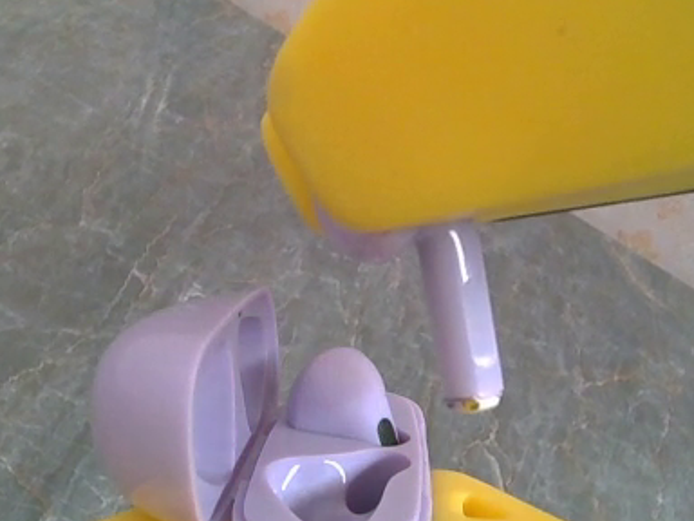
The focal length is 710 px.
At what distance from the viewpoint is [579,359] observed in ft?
1.510

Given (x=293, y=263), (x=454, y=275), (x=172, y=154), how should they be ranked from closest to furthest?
(x=454, y=275)
(x=293, y=263)
(x=172, y=154)

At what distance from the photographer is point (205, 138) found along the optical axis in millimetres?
495

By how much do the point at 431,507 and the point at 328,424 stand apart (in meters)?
0.018

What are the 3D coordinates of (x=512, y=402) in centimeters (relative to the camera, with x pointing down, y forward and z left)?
(8.0, 40.5, -9.3)

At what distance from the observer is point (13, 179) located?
0.389m

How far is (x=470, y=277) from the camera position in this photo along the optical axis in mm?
70

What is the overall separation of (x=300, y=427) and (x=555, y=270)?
0.476 m

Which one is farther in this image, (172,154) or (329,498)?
(172,154)

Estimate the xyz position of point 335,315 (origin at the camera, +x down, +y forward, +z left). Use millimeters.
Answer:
(31, 404, 7)

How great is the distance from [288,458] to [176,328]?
0.019 m

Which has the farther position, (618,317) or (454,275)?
(618,317)

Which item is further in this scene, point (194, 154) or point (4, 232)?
point (194, 154)

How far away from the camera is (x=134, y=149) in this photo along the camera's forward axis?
455mm

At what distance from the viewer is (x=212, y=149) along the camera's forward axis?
1.596 feet

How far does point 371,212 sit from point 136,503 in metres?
0.038

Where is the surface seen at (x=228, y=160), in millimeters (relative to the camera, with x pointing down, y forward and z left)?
(-69, 484, 81)

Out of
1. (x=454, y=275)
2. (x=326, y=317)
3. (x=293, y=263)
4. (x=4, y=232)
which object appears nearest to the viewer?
(x=454, y=275)

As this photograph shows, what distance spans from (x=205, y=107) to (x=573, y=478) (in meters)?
0.353

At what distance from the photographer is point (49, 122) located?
44.2 cm

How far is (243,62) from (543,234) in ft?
0.953

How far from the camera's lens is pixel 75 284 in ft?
1.142

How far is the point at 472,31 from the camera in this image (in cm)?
4.8
